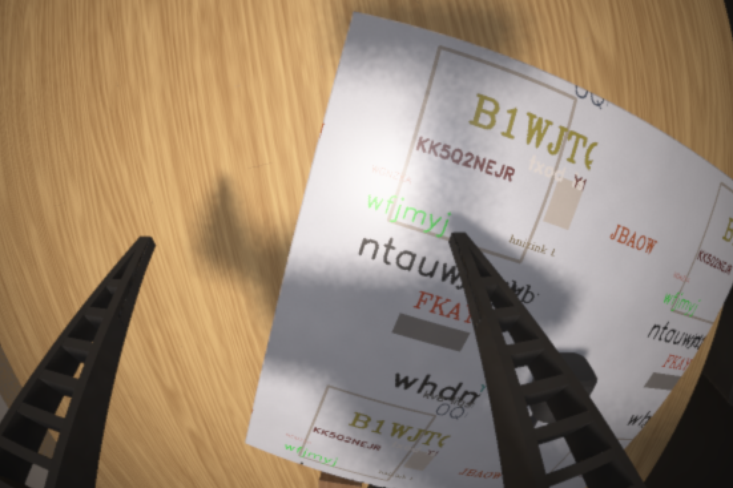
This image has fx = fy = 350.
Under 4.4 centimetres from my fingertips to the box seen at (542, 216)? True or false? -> False
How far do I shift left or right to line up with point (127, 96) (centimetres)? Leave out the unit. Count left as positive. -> +12
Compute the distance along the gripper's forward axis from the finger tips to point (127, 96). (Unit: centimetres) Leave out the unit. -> 11
